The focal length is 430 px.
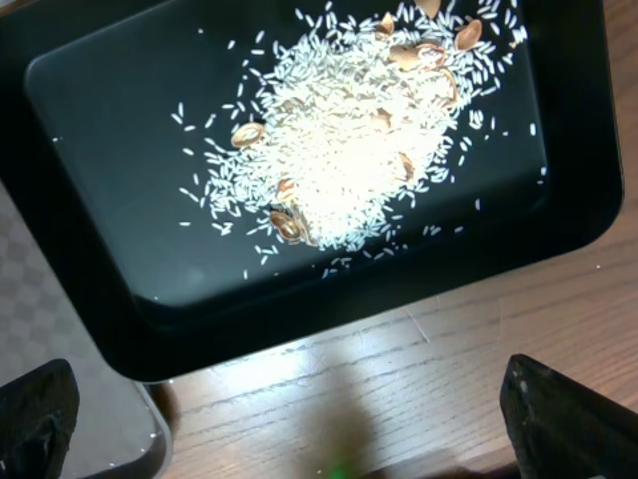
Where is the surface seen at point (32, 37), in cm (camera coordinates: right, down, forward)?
(-13.4, -9.5, 18.9)

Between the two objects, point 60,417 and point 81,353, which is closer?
point 60,417

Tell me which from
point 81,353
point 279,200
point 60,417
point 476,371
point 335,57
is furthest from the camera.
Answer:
point 476,371

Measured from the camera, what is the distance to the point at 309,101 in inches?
8.77

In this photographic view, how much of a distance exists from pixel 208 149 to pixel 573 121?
18.6 centimetres

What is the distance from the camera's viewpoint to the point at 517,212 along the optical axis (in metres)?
0.255

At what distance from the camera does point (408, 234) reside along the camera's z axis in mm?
254

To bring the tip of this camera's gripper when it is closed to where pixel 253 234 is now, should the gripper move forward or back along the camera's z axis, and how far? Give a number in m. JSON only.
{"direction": "forward", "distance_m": 0.151}

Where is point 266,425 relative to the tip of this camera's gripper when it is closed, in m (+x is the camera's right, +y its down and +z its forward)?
(-0.028, 0.093, 0.199)

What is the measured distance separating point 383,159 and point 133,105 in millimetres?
135

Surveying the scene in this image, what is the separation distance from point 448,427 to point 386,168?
0.190 meters

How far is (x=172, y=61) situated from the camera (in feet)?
0.696

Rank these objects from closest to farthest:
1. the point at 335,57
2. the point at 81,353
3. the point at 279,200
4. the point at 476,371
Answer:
the point at 335,57 → the point at 279,200 → the point at 81,353 → the point at 476,371

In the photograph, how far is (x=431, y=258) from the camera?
0.253 m

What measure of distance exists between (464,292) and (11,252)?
27.2 cm

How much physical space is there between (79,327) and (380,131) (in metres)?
0.215

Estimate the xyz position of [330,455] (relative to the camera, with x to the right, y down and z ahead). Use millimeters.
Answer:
(8, 153, 307)

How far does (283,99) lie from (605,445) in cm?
19.4

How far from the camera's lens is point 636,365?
0.301 m

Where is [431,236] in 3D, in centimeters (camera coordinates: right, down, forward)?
(6.4, -0.2, 25.5)

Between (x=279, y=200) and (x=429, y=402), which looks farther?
(x=429, y=402)

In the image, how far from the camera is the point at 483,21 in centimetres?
21.9

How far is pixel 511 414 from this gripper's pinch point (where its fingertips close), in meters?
0.050

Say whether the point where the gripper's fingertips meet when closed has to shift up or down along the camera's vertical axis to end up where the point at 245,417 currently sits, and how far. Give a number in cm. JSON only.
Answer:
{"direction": "down", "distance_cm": 8.6}

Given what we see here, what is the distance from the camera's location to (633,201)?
0.262 meters

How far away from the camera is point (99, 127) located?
0.719 ft
